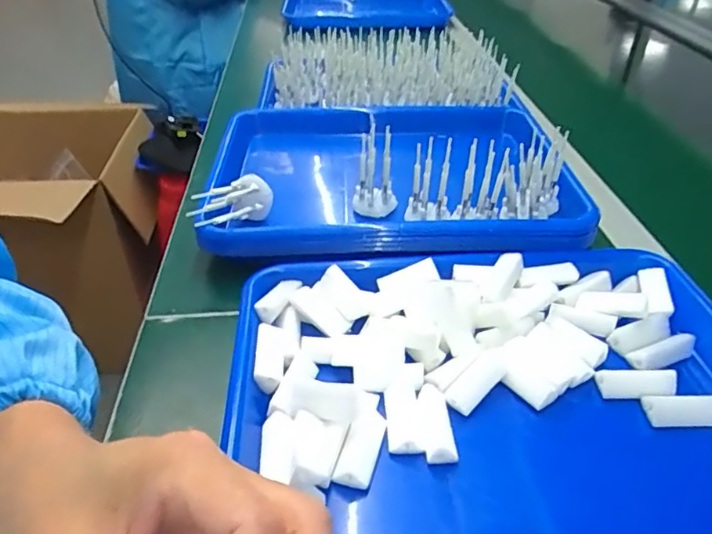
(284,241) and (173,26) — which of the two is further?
(173,26)

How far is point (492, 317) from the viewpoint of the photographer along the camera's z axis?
0.38 metres

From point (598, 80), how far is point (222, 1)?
163.4 centimetres

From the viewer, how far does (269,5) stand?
49.40 inches

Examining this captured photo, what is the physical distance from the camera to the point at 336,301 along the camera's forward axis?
0.40 metres

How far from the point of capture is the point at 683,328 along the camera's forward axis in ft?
1.27

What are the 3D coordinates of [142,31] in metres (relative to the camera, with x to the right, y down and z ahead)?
(-0.515, -0.567, 1.362)

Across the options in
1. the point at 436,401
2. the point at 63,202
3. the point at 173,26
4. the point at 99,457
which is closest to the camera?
the point at 99,457

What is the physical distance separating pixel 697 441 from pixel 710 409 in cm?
2.1

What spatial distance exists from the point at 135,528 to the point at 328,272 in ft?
0.81

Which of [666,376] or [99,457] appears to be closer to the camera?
[99,457]

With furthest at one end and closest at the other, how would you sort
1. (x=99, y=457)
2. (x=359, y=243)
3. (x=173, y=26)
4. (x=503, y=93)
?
(x=173, y=26) → (x=503, y=93) → (x=359, y=243) → (x=99, y=457)

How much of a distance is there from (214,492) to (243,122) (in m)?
0.50

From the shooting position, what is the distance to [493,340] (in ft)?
1.24

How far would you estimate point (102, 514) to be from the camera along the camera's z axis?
185mm

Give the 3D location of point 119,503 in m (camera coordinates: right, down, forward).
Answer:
(-0.078, 0.078, 0.185)

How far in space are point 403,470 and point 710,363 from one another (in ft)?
0.73

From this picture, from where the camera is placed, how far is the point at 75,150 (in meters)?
1.15

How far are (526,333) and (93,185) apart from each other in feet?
3.00

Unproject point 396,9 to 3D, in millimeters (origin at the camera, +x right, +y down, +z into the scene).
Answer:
(90, -565, 1227)

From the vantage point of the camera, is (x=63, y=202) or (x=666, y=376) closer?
(x=666, y=376)

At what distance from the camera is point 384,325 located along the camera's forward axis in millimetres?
374

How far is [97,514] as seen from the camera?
0.606 feet
